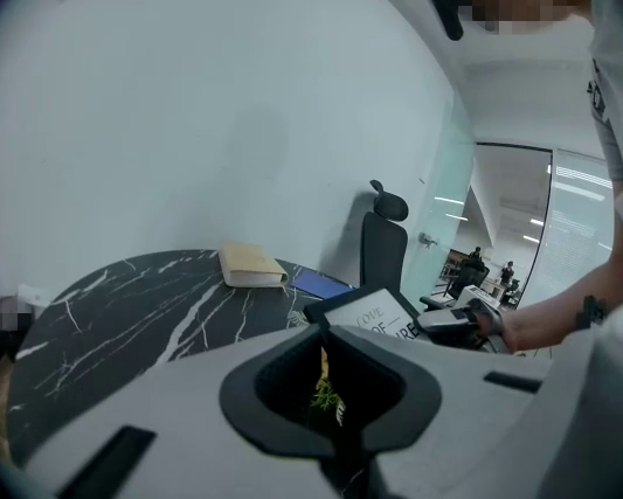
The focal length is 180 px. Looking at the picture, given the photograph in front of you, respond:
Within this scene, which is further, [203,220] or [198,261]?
[203,220]

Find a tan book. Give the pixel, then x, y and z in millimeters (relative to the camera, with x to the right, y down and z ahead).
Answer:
(250, 265), at (-154, 42, 439)

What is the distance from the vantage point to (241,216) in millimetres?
651

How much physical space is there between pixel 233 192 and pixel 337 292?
509mm

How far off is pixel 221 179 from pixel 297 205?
31.7 cm

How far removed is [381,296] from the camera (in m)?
0.23

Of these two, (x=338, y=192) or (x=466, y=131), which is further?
(x=466, y=131)

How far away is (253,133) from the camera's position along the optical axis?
56.2 cm

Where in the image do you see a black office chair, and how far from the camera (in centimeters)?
(383, 250), 82.7 centimeters

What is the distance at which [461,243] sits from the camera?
13.854 ft

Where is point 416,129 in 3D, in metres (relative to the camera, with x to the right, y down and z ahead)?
(0.702, -0.820, 0.926)

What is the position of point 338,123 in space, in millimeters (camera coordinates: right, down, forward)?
(114, -575, 688)

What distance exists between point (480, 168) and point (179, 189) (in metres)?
3.91

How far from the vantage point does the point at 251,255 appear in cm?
51.5

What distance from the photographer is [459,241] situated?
166.78 inches

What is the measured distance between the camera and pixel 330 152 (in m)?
0.73

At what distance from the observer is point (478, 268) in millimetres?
2291

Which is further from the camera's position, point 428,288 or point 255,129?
point 428,288

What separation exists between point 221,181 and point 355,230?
2.283 feet
